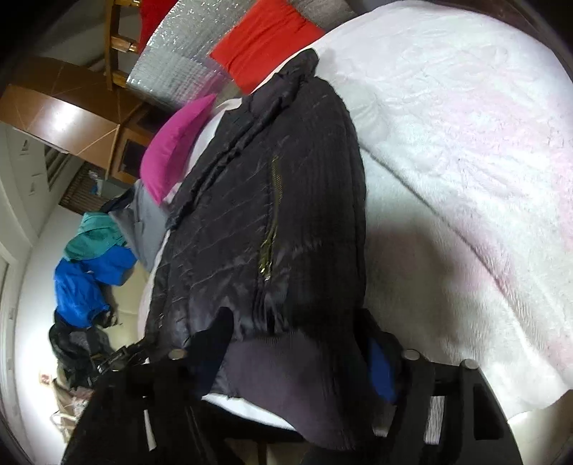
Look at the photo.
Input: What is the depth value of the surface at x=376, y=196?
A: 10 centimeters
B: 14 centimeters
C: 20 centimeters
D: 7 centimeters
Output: B
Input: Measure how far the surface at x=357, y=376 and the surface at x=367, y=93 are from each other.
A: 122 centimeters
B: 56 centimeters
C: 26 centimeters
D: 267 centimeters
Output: C
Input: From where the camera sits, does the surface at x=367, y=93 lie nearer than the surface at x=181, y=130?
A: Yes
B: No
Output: A
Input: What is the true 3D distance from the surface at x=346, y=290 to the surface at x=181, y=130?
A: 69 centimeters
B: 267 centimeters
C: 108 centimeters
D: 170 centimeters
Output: A
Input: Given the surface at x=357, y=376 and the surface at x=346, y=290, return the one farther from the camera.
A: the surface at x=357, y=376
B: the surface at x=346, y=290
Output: B
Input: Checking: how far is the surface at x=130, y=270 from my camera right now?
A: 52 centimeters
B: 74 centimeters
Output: B
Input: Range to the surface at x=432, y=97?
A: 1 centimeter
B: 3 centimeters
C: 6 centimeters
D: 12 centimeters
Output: D
